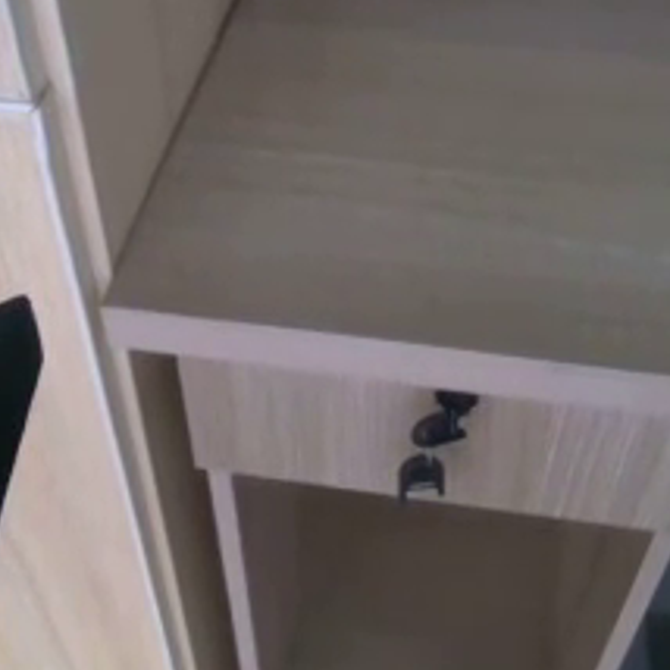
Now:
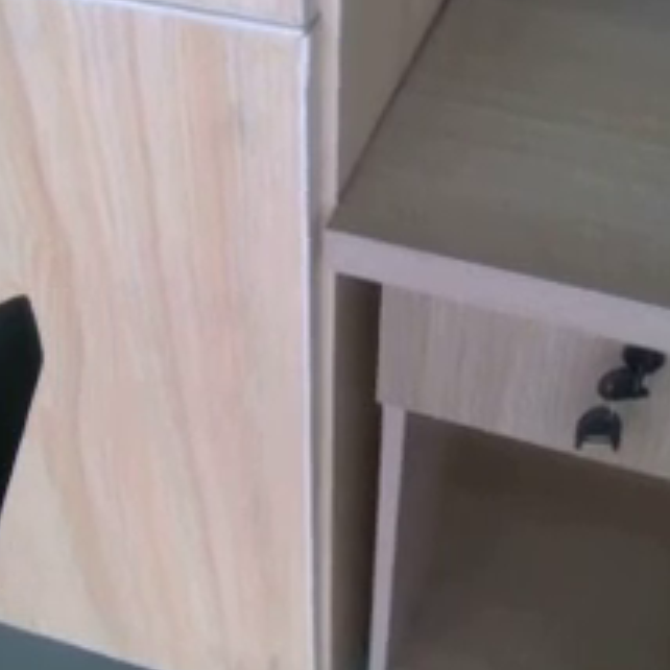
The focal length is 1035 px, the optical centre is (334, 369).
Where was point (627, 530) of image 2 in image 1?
[495, 534]
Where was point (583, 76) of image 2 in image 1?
[369, 102]
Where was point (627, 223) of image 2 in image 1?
[423, 260]
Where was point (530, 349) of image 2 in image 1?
[341, 402]
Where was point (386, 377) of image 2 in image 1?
[201, 444]
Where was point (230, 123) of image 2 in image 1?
out of view
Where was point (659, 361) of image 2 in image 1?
[472, 403]
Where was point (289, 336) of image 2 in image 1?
[89, 416]
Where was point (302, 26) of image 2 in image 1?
[29, 99]
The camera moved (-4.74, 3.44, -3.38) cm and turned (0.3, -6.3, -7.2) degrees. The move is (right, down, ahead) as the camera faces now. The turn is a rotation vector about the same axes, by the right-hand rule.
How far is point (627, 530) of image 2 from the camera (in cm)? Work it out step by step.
In image 1: (495, 534)
Lens distortion: small
Without the rotation = (495, 534) rotated by (-0.3, 6.3, 7.2) degrees = (591, 570)
Shift in y = 570 - 530 = 40 px
Pixels from centre = 570 - 369 = 201 px
Depth = (focal length * move down - pixels from centre * move ahead) / shift = (1035 * 3.44 - 201 * (-3.38)) / 40 = (3560.4 - (-679.38)) / 40 = 4239.78 / 40 = 106.0 cm
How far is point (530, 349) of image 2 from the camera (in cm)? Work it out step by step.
In image 1: (341, 402)
Lens distortion: small
Without the rotation = (341, 402) rotated by (-0.3, 6.3, 7.2) degrees = (450, 415)
Shift in x = 450 - 530 = -80 px
Pixels from centre = 450 - 334 = 116 px
Depth = (focal length * move right - pixels from centre * move ahead) / shift = (1035 * (-4.74) - 116 * (-3.38)) / (-80) = (-4905.9 - (-392.08)) / (-80) = -4513.82 / (-80) = 56.4 cm
